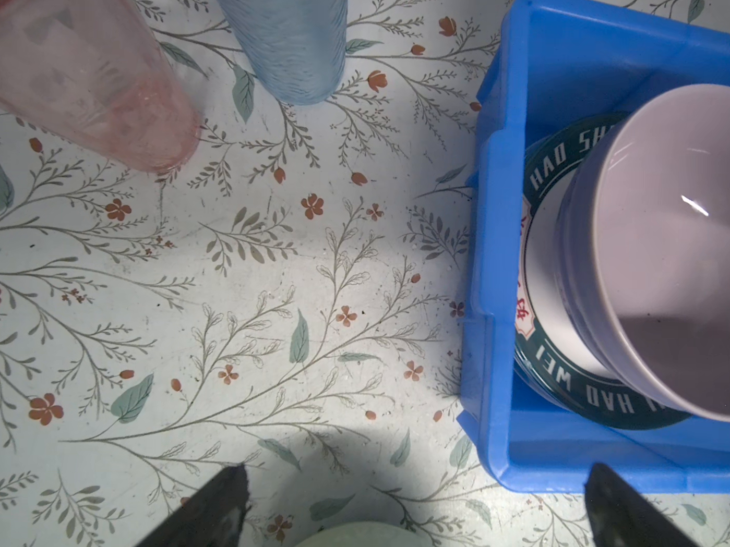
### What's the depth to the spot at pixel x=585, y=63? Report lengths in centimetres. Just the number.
21

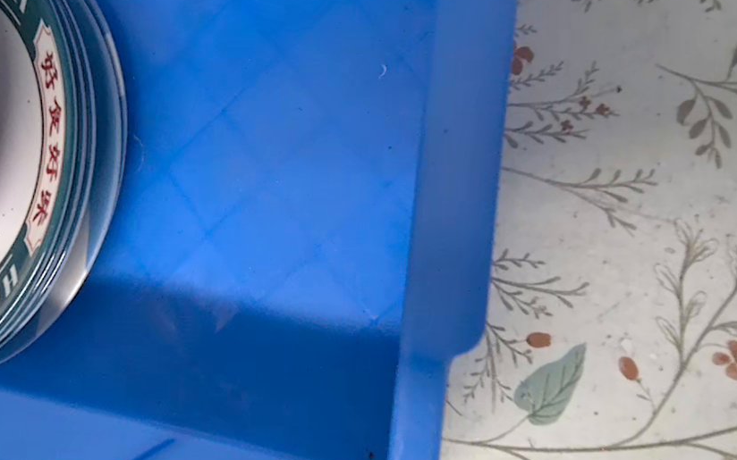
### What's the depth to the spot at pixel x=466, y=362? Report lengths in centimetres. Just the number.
24

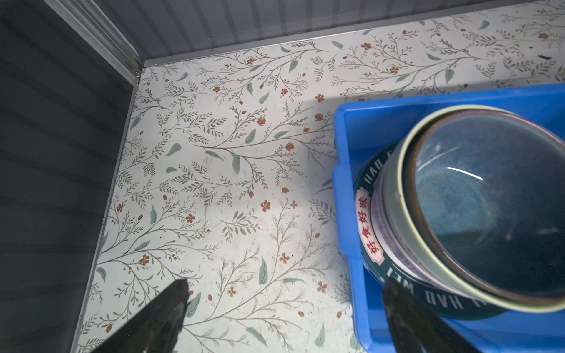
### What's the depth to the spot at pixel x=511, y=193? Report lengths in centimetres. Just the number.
19

